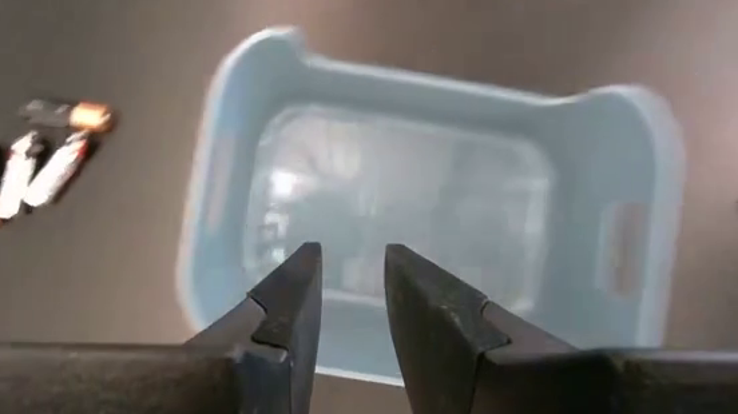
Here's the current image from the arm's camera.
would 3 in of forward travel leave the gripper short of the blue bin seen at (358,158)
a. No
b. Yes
b. Yes

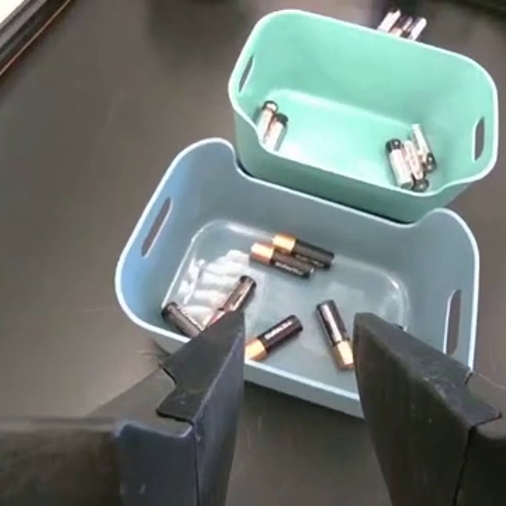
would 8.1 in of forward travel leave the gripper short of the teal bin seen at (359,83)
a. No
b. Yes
b. Yes

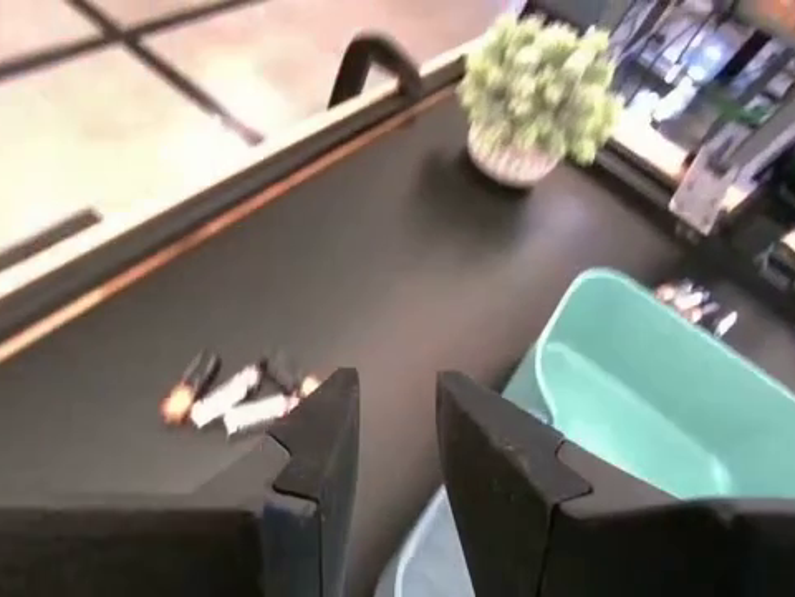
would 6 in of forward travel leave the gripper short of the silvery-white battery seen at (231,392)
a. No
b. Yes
b. Yes

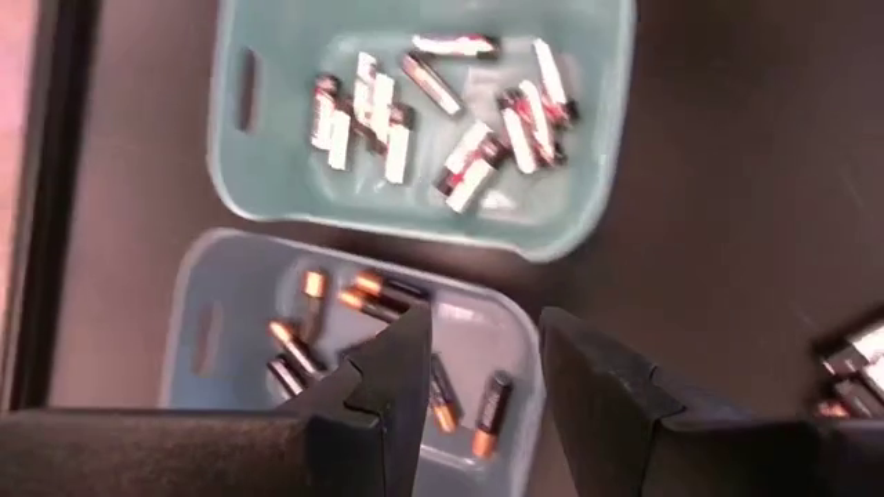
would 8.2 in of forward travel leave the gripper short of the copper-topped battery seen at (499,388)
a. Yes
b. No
b. No

